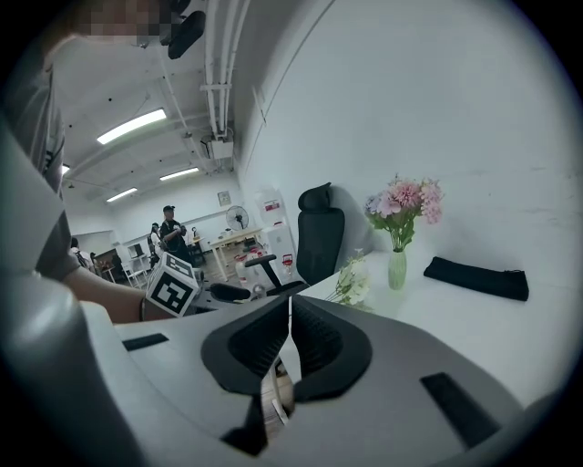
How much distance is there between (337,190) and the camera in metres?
0.780

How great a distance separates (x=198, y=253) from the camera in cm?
396.8

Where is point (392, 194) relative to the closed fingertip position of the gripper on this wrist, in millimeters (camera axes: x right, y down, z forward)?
(228, -127, 154)

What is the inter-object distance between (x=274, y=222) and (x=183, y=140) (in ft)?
11.321

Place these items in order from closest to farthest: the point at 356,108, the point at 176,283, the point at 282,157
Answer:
1. the point at 176,283
2. the point at 356,108
3. the point at 282,157

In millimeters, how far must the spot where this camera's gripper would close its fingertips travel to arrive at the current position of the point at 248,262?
964

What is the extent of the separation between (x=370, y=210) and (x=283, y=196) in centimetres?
125.3

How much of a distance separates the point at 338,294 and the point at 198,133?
156.12 inches

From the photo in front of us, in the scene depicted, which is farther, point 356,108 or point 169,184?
point 169,184

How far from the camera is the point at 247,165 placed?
2773 mm

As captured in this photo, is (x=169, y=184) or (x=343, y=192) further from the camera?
(x=169, y=184)

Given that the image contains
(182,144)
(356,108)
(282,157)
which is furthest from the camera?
(182,144)

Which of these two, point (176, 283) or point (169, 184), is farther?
point (169, 184)

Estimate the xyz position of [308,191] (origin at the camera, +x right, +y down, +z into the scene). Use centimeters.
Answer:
(11.6, -25.7, 95.3)

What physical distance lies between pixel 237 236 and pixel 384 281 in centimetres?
245.6

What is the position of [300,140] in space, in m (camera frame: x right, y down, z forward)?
(0.061, -0.661, 0.939)

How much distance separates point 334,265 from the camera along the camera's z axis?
0.703 meters

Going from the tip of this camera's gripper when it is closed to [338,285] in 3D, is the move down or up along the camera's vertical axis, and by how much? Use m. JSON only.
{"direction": "down", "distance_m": 0.123}

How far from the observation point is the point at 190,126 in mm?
2197

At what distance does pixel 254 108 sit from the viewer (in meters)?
1.512

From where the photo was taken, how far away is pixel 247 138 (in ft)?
7.207

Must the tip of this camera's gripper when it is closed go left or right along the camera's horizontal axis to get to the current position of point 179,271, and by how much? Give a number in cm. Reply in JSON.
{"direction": "left", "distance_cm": 16.8}

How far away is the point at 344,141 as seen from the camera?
614 millimetres

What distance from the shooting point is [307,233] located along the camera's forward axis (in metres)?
0.986

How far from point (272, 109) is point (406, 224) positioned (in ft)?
5.038

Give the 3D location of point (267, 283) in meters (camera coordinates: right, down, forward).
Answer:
(-0.383, 0.853, 2.029)

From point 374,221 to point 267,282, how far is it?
6.560 feet
